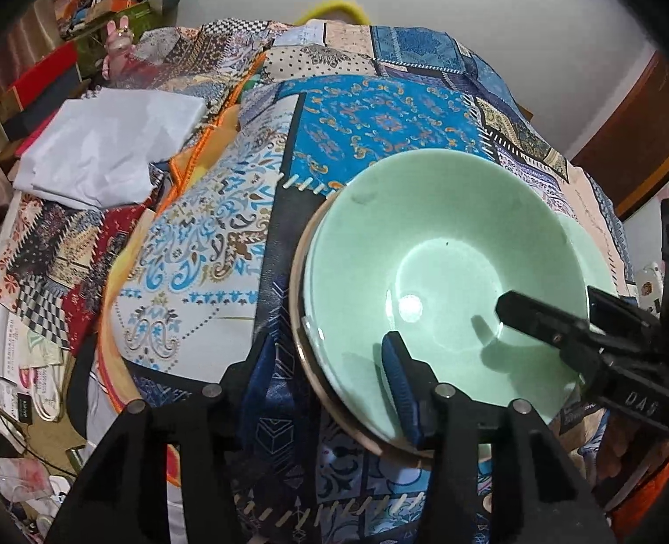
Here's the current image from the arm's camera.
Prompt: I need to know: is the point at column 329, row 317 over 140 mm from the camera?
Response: no

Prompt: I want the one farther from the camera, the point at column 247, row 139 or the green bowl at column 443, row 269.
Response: the point at column 247, row 139

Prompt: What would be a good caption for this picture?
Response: Robot grippers reaching for pale green dishes

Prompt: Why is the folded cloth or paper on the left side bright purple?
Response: It isn't purple; the folded piece on the left is white.

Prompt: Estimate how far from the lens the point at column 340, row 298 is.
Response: roughly 113 mm

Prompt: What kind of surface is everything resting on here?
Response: Things rest on a surface covered with a patchwork-patterned cloth in blues, whites and other colours.

